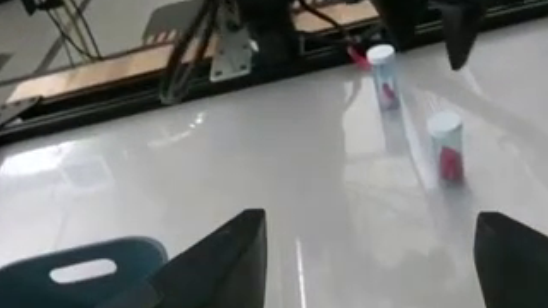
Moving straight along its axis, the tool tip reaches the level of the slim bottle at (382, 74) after 43cm.
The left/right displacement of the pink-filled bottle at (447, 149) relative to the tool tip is 9cm right.
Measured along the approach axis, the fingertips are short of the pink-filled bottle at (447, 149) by 31cm.
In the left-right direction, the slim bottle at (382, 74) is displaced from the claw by 5cm right.
